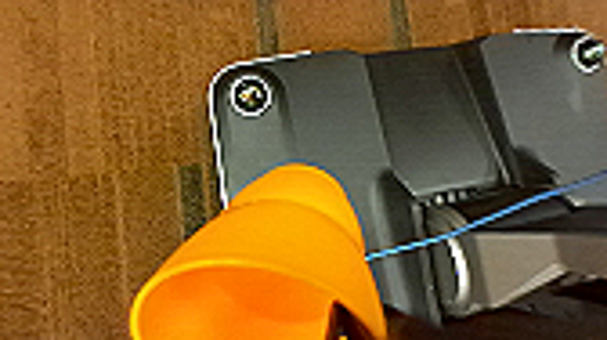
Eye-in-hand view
Where along the depth axis is point (587, 309), counting from the camera?
I'd estimate 28.3 cm.

Looking at this photo, what's the depth of point (381, 244)?
40.2 cm from the camera.

What's the camera's distance to point (283, 77)?
44.5 cm, roughly.

Which of point (511, 142) or point (128, 41) is the shorter distance from the camera?
Looks like point (511, 142).

Is distance camera to point (45, 66) smaller than 41 cm? (Y/N)
N

Depth estimate for point (294, 59), please.
It's roughly 45.5 cm from the lens.

Kindly provide the distance between point (45, 66) and point (128, 41).
About 16.8 cm apart.

